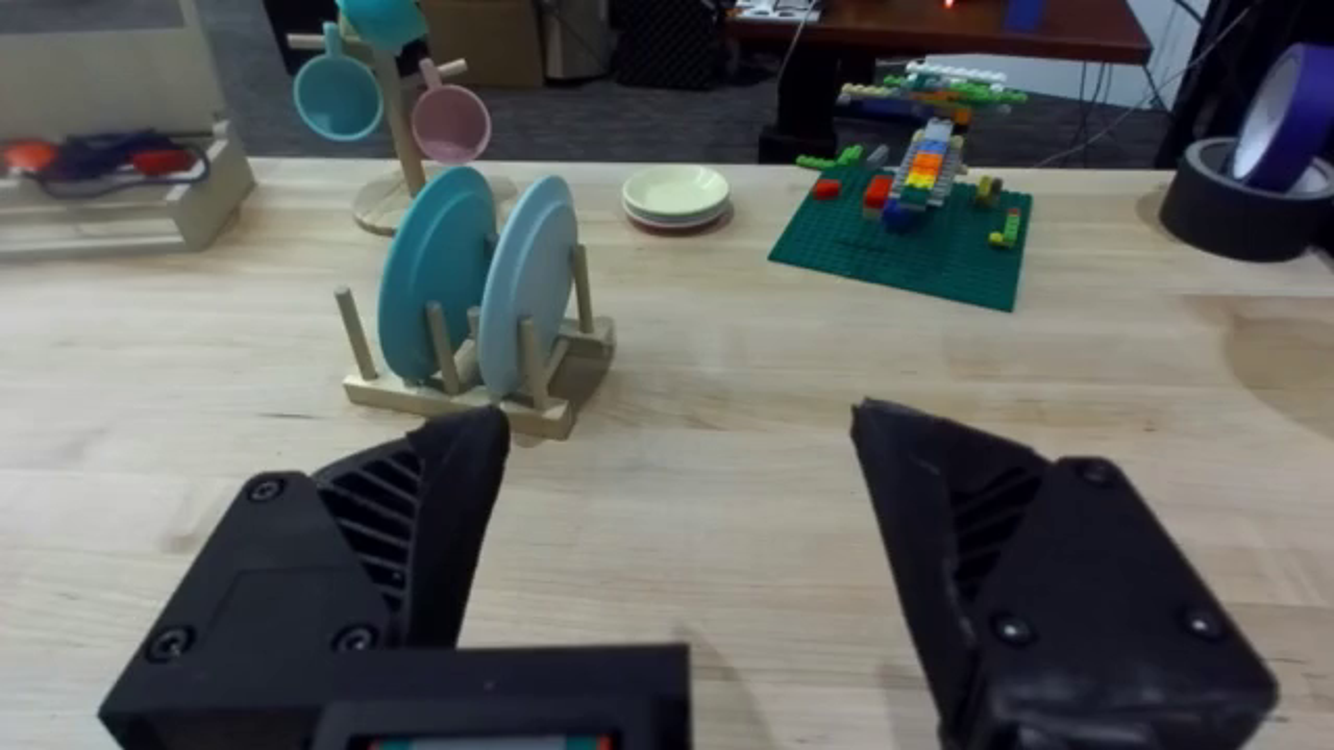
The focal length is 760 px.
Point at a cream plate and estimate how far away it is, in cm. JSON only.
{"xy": [674, 188], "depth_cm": 57.8}
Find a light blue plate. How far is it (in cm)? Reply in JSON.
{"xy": [438, 251], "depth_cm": 36.4}
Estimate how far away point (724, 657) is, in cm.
30.3
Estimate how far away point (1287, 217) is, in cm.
48.9
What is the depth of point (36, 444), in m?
0.400
